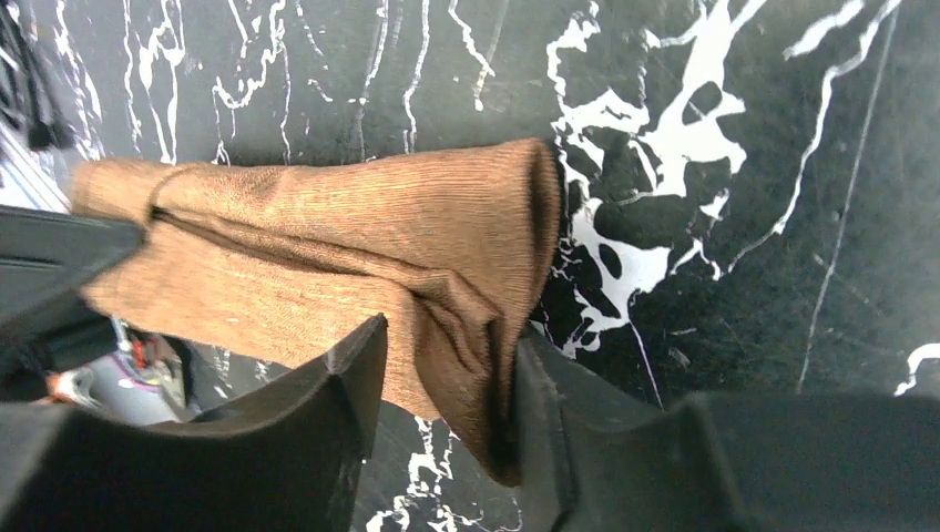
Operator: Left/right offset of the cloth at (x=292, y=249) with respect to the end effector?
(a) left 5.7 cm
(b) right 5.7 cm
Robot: (a) left 5.7 cm
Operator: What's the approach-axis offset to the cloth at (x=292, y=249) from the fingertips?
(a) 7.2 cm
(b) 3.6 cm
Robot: (b) 3.6 cm
